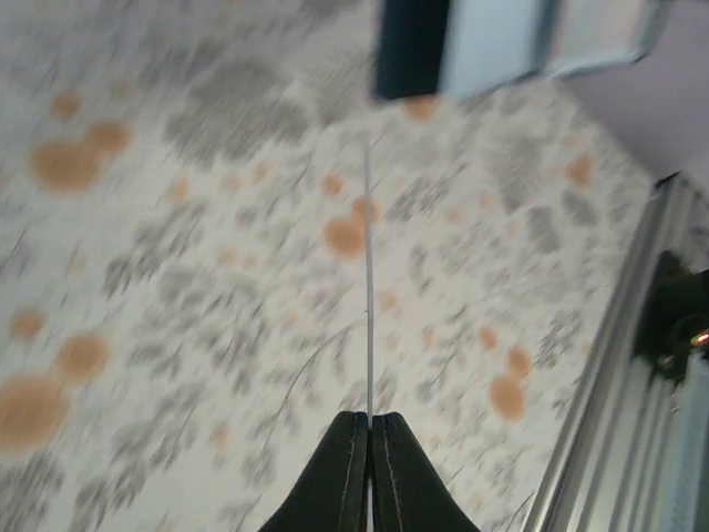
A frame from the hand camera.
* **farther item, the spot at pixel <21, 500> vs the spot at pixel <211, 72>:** The spot at pixel <211, 72>
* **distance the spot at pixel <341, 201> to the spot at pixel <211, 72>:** 6.7in
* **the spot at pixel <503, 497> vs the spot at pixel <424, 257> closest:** The spot at pixel <503, 497>
